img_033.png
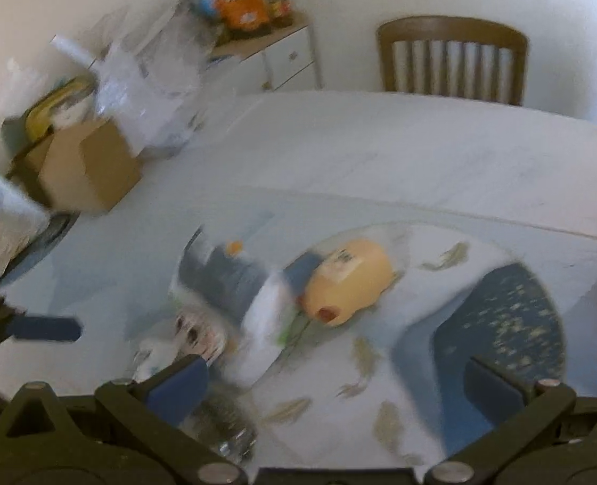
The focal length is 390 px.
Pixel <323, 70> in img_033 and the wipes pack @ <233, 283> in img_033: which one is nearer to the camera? Of pixel <323, 70> in img_033 and the wipes pack @ <233, 283> in img_033, the lower depth value goes to the wipes pack @ <233, 283> in img_033.
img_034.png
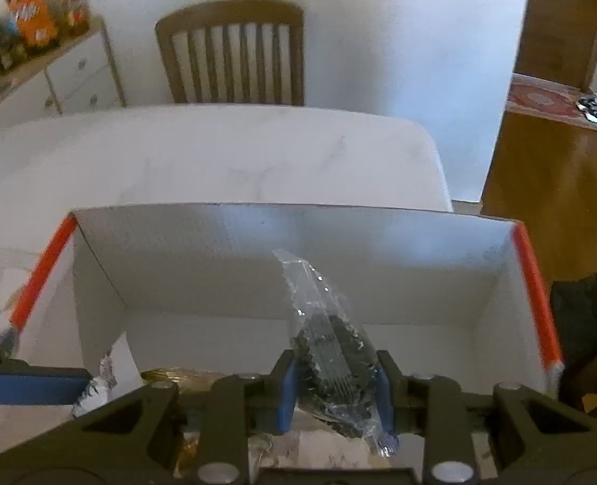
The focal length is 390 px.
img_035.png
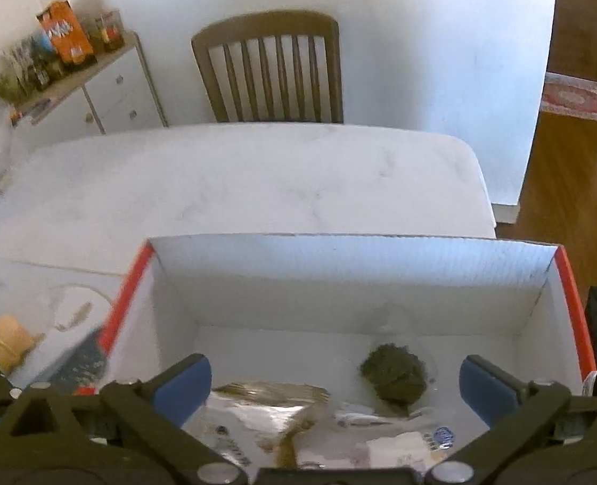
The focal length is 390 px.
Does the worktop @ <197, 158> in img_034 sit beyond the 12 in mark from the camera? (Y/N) Y.
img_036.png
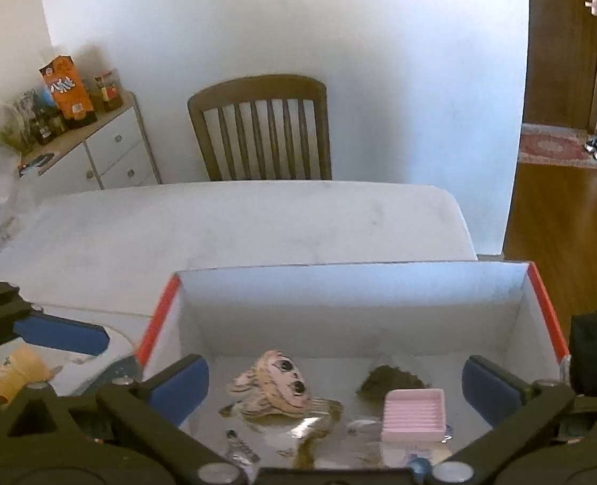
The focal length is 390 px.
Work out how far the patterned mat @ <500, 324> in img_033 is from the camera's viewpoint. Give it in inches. The depth of the patterned mat @ <500, 324> in img_033 is 10.4 in.
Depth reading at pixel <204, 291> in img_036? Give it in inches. Relative to the camera, pixel <204, 291> in img_036 sits at a depth of 12.4 in.
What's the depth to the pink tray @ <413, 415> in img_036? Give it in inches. Looking through the camera, the pink tray @ <413, 415> in img_036 is about 9.5 in away.
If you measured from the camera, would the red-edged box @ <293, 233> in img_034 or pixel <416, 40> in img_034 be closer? From the camera's viewpoint, the closer of the red-edged box @ <293, 233> in img_034 and pixel <416, 40> in img_034 is the red-edged box @ <293, 233> in img_034.
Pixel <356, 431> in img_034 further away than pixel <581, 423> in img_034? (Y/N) Y.
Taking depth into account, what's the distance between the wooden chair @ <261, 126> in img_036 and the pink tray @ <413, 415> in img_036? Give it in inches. The distance separating the wooden chair @ <261, 126> in img_036 and the pink tray @ <413, 415> in img_036 is roughly 45.2 in.
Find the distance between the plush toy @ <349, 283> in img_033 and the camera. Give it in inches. The depth of the plush toy @ <349, 283> in img_033 is 10.7 in.
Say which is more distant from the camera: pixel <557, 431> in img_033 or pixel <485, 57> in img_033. Comparing how far pixel <557, 431> in img_033 and pixel <485, 57> in img_033 are from the camera, the farther is pixel <485, 57> in img_033.
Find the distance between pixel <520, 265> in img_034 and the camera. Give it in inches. Relative to the camera, pixel <520, 265> in img_034 sits at a depth of 7.1 in.
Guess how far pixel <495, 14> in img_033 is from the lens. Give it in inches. The range from the camera to pixel <495, 14> in img_033 is 36.0 in.
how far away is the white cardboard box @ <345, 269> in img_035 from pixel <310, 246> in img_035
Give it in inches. From pixel <310, 246> in img_035 to the white cardboard box @ <345, 269> in img_035 it is 1.2 in.
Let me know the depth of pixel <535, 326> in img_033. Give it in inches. The distance between the camera and pixel <535, 326> in img_033 comes out to 10.0 in.
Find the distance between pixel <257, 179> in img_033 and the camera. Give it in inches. Looking through the camera, pixel <257, 179> in img_033 is about 19.0 in away.
